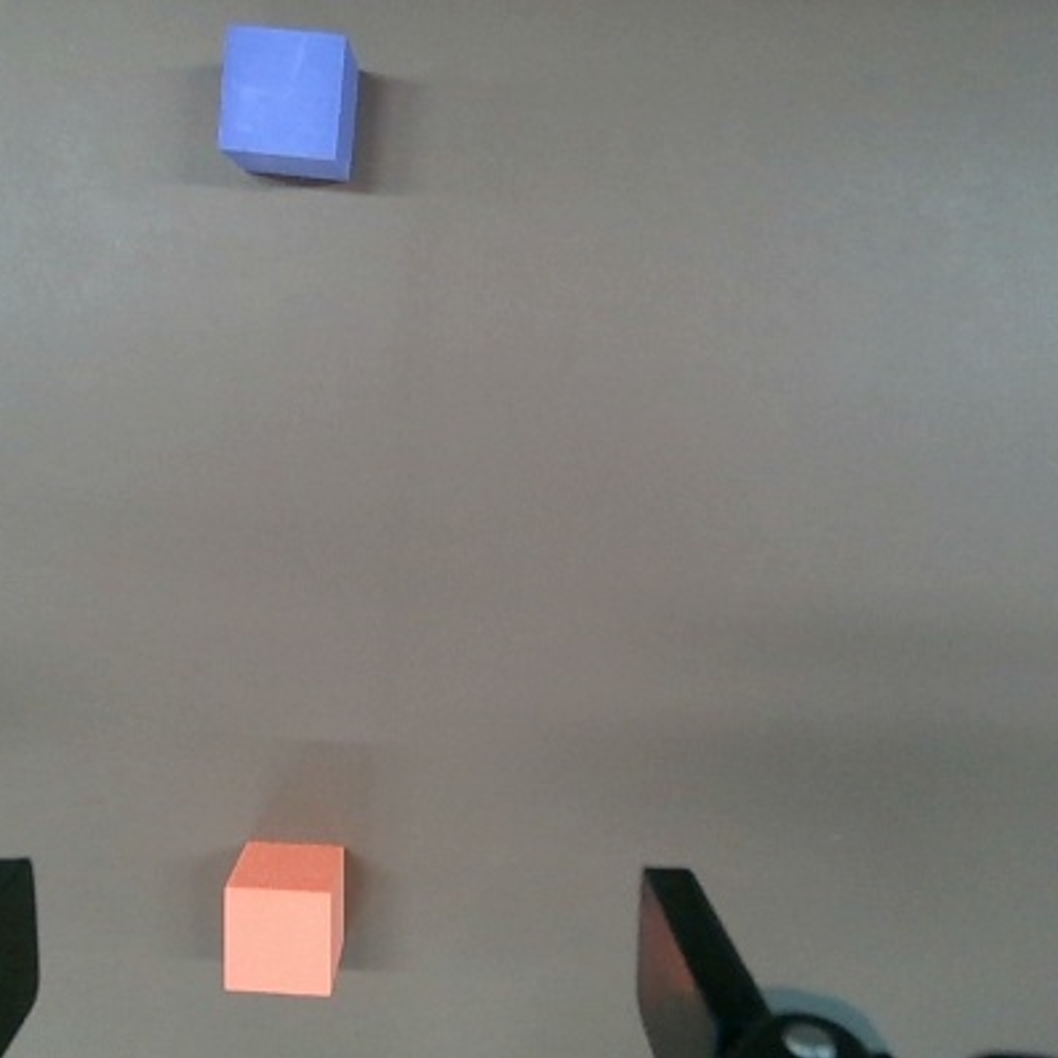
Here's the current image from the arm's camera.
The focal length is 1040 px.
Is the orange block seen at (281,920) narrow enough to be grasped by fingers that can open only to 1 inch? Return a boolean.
false
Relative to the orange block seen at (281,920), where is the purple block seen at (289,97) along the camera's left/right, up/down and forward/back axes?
right by 0.5 inches, up by 17.0 inches, back by 2.6 inches
